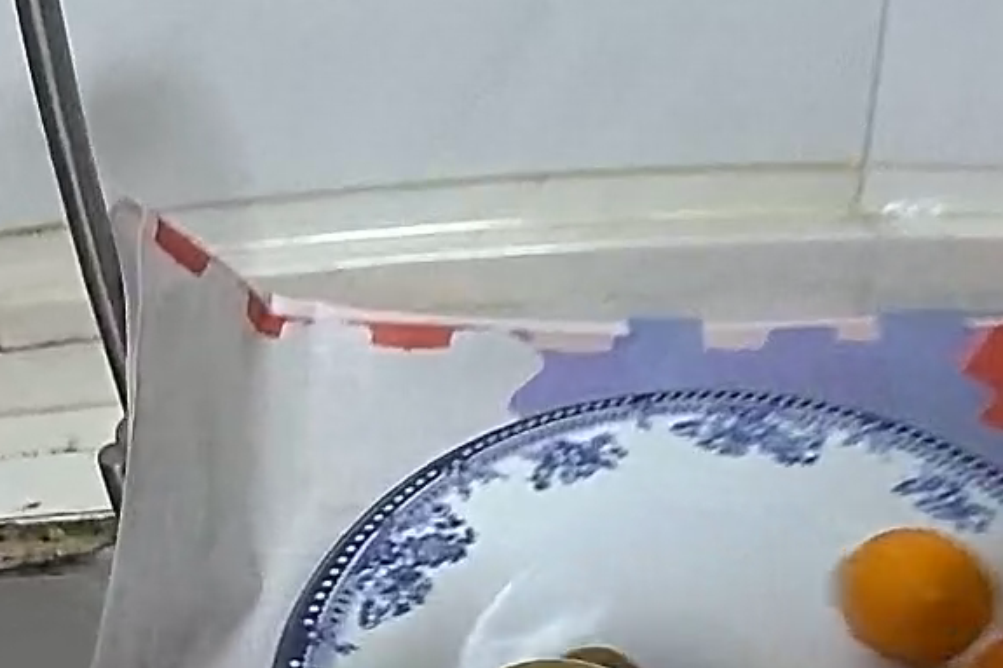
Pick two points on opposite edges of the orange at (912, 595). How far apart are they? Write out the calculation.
Physical size ~ 3.4 cm
Endpoints: (863, 645), (962, 546)
Size in pixels = sqrt((962 - 863)**2 + (645 - 546)**2) = 140 px
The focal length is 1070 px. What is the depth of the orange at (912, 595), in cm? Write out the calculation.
Distance from the camera = focal length * physical size / size in pixels = 1070 * 3.4 / 140 = 26.0 cm
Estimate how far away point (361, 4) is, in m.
0.28
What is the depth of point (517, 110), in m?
0.31
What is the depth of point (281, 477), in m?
0.29
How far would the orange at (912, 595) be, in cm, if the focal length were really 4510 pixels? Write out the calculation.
Distance from the camera = focal length * physical size / size in pixels = 4510 * 3.4 / 140 = 109.5 cm
